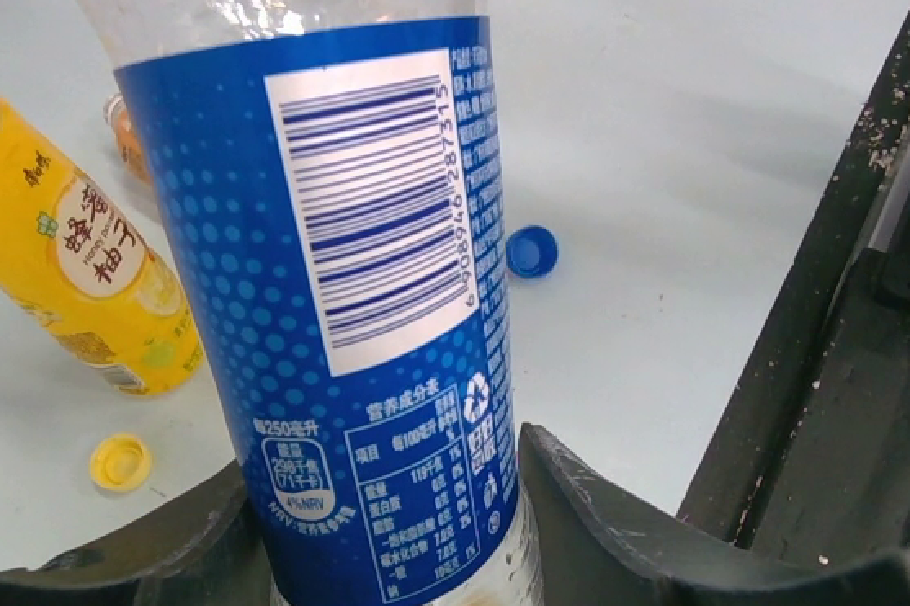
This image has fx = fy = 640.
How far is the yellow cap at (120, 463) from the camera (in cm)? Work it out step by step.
True span ~ 3.1 cm
Edge pixels: (99, 486), (141, 443)
Span in pixels = sqrt((141 - 99)**2 + (486 - 443)**2) = 60 px
Depth = focal length * true span / span in pixels = 640 * 3.1 / 60 = 33.1 cm
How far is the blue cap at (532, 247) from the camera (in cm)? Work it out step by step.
True span ~ 3.0 cm
Edge pixels: (532, 226), (532, 276)
Span in pixels = 276 - 226 = 50 px
Depth = focal length * true span / span in pixels = 640 * 3.0 / 50 = 38.4 cm
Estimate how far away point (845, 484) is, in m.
0.303
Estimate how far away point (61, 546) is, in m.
0.333
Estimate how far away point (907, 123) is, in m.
0.418
